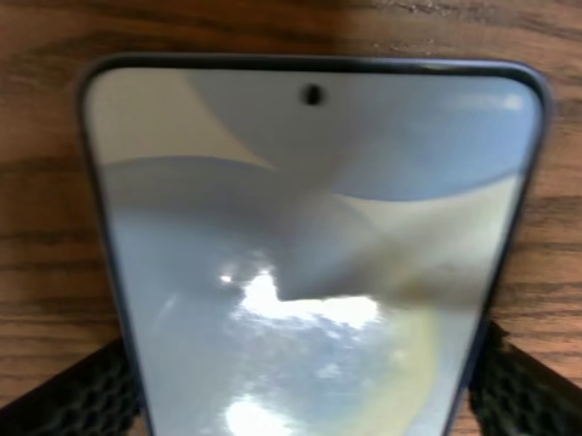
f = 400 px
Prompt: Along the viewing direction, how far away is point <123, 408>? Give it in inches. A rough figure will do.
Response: 4 in

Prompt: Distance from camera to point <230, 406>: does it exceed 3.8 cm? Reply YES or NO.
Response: YES

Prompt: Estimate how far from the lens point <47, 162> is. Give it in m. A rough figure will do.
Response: 0.07 m

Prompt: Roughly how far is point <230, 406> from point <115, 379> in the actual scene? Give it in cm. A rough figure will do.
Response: 3 cm

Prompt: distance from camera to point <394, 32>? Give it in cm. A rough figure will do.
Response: 6 cm

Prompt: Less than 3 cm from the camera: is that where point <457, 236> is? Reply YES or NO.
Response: NO

